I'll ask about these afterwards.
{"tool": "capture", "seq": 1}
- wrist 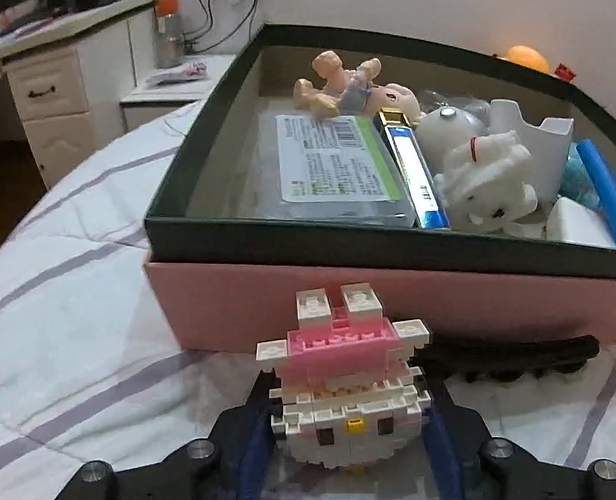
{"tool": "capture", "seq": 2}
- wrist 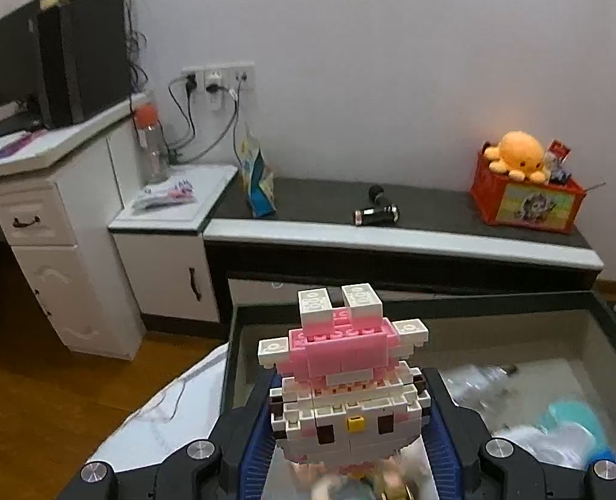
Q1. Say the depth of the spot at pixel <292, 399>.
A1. 8.8 cm

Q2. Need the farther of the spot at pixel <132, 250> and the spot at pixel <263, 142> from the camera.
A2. the spot at pixel <263, 142>

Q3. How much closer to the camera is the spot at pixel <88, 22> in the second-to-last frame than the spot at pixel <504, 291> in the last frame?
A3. 26.2 cm

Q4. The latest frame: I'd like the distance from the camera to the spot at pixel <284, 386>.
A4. 9.2 cm

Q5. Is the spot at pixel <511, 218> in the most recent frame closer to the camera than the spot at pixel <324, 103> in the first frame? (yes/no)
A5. no

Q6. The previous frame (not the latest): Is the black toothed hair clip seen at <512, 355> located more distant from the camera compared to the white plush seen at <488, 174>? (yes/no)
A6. no

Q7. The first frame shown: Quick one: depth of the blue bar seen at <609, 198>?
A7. 14.7 cm

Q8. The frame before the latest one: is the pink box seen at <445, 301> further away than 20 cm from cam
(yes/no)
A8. no

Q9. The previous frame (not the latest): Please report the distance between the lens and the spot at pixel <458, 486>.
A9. 6.2 cm

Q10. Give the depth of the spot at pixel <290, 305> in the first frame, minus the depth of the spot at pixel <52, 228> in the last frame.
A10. -69.3 cm

